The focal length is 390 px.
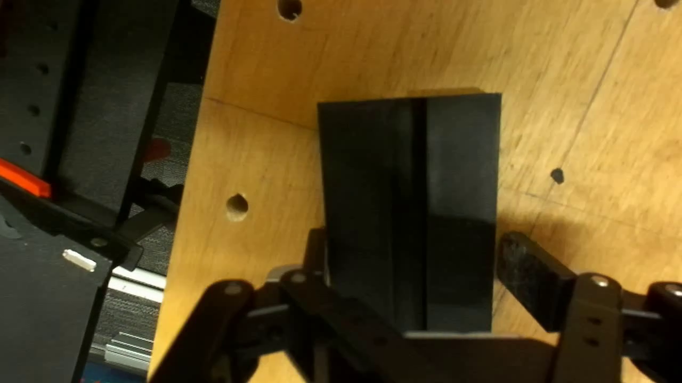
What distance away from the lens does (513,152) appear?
0.501 ft

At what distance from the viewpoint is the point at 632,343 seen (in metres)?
0.114

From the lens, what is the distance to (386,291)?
150mm

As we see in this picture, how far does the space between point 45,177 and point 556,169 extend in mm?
285

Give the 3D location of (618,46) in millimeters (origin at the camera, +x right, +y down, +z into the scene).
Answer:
(99, -53, 141)

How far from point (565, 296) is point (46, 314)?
1.081 feet

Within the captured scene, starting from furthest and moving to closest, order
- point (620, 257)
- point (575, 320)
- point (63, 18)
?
point (63, 18), point (620, 257), point (575, 320)

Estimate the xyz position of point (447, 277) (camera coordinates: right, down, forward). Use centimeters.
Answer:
(4.0, 3.3, 15.0)

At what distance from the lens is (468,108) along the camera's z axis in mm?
135

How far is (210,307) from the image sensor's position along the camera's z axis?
104 mm

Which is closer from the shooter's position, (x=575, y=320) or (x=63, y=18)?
(x=575, y=320)

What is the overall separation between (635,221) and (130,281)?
130.4 centimetres

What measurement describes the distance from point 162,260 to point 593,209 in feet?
4.015

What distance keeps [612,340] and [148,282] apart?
129.7cm

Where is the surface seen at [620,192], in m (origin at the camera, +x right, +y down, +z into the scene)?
(0.110, 0.000, 0.154)

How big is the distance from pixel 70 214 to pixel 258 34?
0.176 m

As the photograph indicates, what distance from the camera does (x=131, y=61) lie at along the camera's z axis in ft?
0.762

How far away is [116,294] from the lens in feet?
3.959

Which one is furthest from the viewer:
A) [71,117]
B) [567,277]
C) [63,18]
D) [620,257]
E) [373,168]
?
[71,117]

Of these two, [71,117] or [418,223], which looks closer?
[418,223]

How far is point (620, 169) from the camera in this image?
15.2 cm

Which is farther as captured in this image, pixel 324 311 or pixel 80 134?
pixel 80 134

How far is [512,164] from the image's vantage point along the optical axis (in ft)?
0.505
